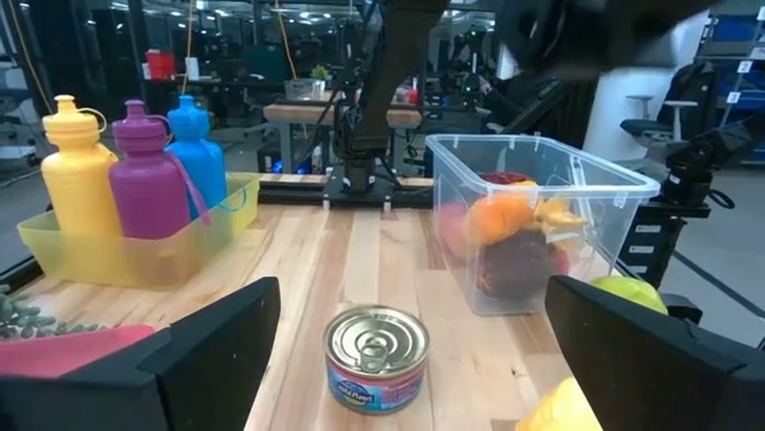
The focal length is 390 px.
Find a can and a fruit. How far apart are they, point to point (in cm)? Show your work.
Can: at (375, 335), depth ≈ 31.3 cm
Fruit: at (628, 287), depth ≈ 34.5 cm
Difference across the image ≈ 22.8 cm
Depth difference = 34.5 - 31.3 = 3.2 cm
Straight-line distance = √(difference across the image² + depth difference²) = √(22.8² + 3.2²) = 23.0 cm
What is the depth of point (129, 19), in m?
4.124
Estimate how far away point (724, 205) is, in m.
0.716
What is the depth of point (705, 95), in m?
3.507
